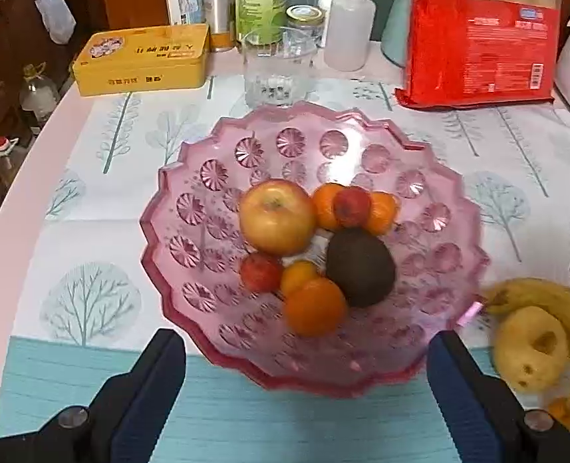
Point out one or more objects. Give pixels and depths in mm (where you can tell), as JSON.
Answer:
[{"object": "dark brown-green avocado", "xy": [360, 268], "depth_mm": 305}, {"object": "clear ribbed glass", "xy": [277, 67]}, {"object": "bruised yellow pear-like fruit", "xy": [530, 353], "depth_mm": 270}, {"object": "large yellow-red apple", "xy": [277, 217], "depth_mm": 325}, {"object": "tree-print cloth", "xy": [537, 154], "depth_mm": 485}, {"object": "scalloped pink glass bowl", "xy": [197, 287]}]

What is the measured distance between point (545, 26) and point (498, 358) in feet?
1.59

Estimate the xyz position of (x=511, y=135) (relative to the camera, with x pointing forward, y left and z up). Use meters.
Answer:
(0.502, -0.317, 0.136)

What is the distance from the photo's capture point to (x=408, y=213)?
370 mm

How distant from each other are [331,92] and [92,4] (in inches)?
71.97

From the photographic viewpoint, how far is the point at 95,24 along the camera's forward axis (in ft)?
5.74

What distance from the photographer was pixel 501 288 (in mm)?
331

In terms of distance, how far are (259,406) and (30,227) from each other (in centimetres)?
29.6

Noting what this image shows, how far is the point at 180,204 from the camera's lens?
1.102 ft

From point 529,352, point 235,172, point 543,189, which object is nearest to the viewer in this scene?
point 529,352

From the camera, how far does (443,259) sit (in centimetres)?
32.5

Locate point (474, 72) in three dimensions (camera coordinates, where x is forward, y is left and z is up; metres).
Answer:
(0.468, -0.247, 0.209)

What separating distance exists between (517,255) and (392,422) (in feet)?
0.75

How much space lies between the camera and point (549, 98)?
1.756ft

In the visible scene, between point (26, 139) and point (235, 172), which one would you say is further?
point (26, 139)

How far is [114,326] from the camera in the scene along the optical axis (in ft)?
1.06

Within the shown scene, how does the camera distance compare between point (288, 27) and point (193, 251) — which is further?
point (288, 27)

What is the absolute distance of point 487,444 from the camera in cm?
7.0
